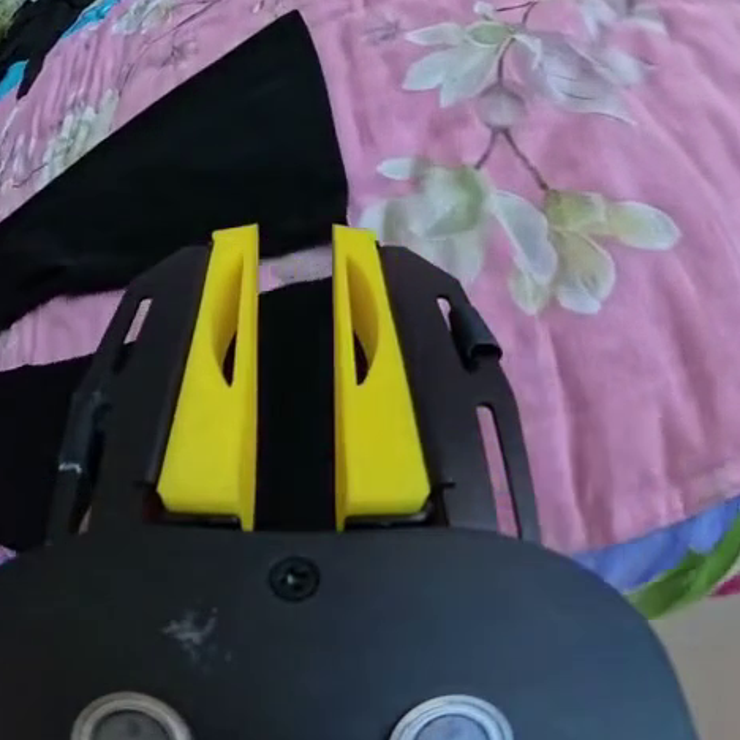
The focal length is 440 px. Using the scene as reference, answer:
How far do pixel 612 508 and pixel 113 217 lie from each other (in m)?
0.36

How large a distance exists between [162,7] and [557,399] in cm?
56.9

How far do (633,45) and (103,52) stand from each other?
0.59 meters

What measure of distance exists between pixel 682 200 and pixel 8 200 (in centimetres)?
66.7

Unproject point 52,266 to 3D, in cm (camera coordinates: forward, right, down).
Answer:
(29.3, -25.5, -6.9)

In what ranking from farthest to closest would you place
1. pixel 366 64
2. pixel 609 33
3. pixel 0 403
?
pixel 0 403 > pixel 366 64 > pixel 609 33

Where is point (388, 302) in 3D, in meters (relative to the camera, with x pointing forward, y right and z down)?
(0.092, 0.004, -0.014)

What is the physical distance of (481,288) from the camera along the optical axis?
0.19 metres

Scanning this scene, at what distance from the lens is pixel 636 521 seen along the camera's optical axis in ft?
0.51

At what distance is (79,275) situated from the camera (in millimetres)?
281

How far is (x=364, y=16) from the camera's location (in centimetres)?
25.2

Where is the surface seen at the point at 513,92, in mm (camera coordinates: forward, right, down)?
(197, 81, -139)

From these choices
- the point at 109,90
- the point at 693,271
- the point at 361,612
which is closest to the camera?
the point at 361,612

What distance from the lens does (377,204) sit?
0.706 feet

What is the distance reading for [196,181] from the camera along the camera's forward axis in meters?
0.26

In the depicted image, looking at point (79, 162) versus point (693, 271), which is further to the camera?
point (79, 162)

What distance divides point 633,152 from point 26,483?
0.43m

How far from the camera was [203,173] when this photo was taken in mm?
261

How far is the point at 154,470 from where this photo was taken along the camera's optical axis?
0.212ft

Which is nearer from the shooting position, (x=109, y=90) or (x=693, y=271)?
(x=693, y=271)

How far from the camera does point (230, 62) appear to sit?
28.8 centimetres

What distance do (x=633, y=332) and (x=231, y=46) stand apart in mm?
369
